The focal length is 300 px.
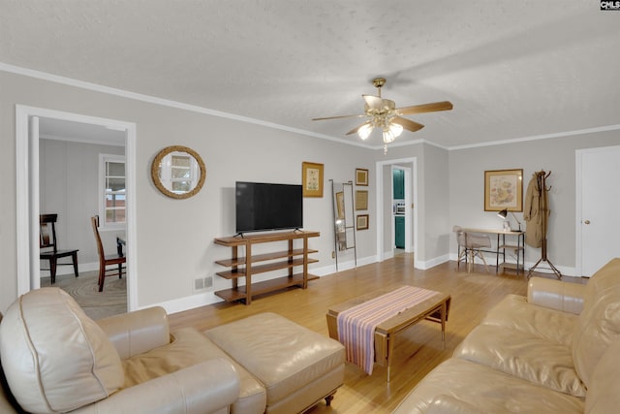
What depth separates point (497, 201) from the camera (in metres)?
5.62

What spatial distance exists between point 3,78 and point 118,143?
131 inches

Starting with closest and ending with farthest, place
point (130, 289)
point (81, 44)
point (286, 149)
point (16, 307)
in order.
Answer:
point (16, 307) → point (81, 44) → point (130, 289) → point (286, 149)

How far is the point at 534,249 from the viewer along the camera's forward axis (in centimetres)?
532

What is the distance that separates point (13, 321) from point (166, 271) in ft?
8.06

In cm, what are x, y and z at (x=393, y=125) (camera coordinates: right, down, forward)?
(82, -80, 291)

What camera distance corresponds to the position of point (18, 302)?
1086 millimetres

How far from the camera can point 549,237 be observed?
5125mm

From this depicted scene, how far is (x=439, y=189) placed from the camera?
19.5 feet

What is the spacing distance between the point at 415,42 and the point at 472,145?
14.6ft

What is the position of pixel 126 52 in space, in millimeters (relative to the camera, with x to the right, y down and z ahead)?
(-1426, -1196, 2297)

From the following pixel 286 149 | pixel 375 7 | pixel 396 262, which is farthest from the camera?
pixel 396 262

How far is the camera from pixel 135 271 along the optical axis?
10.3ft

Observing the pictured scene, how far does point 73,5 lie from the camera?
1.75 metres

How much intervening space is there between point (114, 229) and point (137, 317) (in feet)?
15.3

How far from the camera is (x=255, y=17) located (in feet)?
6.18

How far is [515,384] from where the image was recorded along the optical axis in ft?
4.39

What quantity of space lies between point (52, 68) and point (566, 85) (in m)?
4.74

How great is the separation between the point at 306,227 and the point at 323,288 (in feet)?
3.30

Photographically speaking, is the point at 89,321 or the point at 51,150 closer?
the point at 89,321

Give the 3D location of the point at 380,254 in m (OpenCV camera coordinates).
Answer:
(1.45, 0.98, 6.10)

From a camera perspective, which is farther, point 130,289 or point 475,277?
point 475,277
